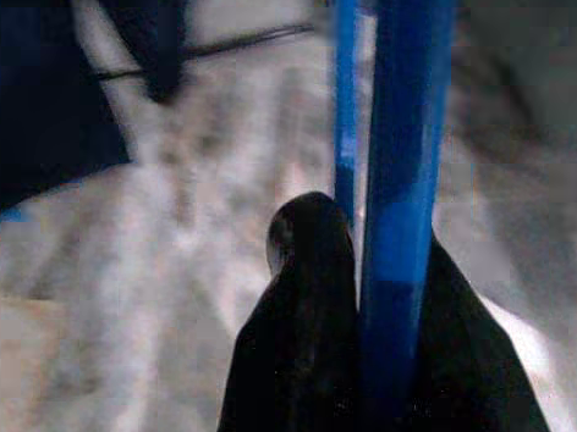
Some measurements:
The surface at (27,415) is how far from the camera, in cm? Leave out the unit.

73.2

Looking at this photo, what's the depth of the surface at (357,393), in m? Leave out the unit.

0.060

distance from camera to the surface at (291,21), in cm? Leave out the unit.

93.6

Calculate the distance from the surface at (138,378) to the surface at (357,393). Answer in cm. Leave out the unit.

74.1

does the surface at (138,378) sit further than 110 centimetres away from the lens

no

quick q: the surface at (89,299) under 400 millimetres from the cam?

no

